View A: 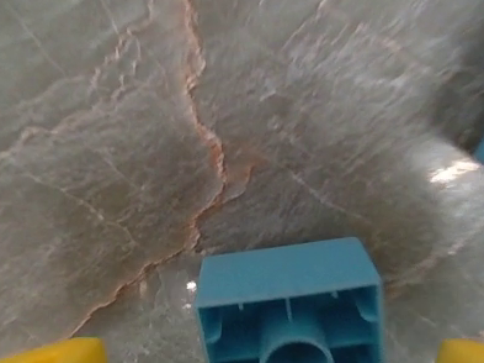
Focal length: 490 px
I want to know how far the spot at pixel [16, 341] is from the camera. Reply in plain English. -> The range from the camera to the spot at pixel [16, 341] is 11.0 centimeters.
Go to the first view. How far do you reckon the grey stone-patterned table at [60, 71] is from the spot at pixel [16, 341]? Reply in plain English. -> In the real scene, the grey stone-patterned table at [60, 71] and the spot at pixel [16, 341] are separated by 6.1 centimeters, point to point.
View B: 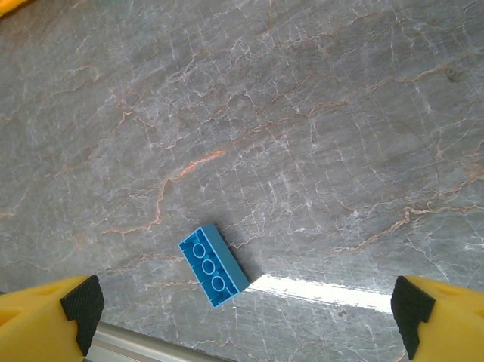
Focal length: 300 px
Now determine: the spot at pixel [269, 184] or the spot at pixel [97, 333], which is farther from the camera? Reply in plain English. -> Comparing the spot at pixel [269, 184] with the spot at pixel [97, 333], the object at greater depth is the spot at pixel [97, 333].
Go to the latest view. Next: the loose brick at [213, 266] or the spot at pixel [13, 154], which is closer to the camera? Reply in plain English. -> Of the two, the loose brick at [213, 266] and the spot at pixel [13, 154], the one nearest the camera is the loose brick at [213, 266].
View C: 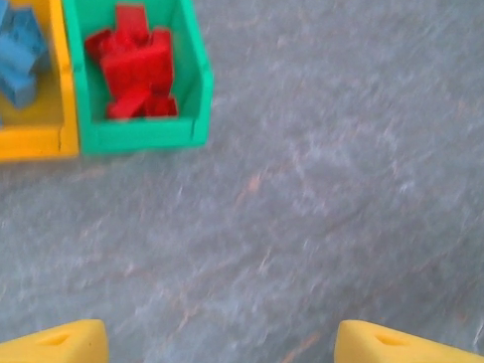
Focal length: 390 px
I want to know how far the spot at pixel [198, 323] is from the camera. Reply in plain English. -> The spot at pixel [198, 323] lies at roughly 35.7 centimeters from the camera.
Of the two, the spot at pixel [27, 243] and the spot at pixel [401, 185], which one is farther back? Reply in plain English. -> When the spot at pixel [27, 243] and the spot at pixel [401, 185] are compared by camera distance, the farther is the spot at pixel [401, 185].
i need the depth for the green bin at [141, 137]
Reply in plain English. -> The depth of the green bin at [141, 137] is 36.2 centimeters.
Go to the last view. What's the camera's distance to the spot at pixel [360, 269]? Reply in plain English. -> From the lens, the spot at pixel [360, 269] is about 43.7 centimeters away.
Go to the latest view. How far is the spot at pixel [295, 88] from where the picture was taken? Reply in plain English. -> The range from the camera to the spot at pixel [295, 88] is 49.8 centimeters.
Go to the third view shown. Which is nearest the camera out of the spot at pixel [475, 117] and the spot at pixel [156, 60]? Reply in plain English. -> Of the spot at pixel [156, 60] and the spot at pixel [475, 117], the one nearer the lens is the spot at pixel [156, 60].
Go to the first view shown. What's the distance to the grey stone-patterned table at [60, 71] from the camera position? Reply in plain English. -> The distance from the camera to the grey stone-patterned table at [60, 71] is 9.4 centimeters.
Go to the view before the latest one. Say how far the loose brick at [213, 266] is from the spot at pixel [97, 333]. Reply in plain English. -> The 3D distance between the loose brick at [213, 266] and the spot at pixel [97, 333] comes to 21.8 centimeters.
